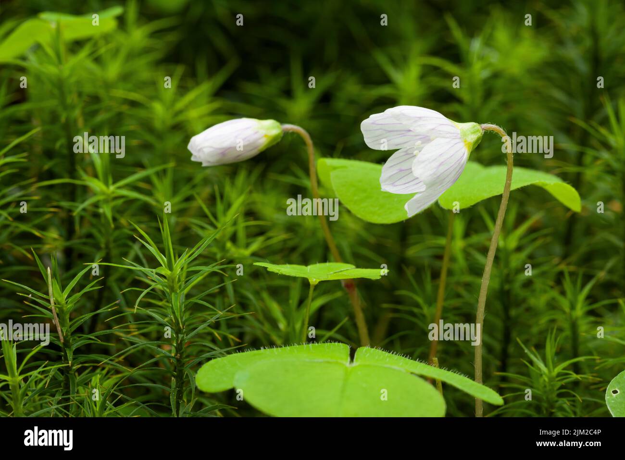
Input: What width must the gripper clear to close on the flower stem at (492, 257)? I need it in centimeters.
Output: 0.1 cm
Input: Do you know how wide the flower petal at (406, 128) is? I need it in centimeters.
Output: 0.5 cm
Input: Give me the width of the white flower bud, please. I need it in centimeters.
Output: 0.6 cm
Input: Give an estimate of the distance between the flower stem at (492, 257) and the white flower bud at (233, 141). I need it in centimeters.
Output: 3.9 cm
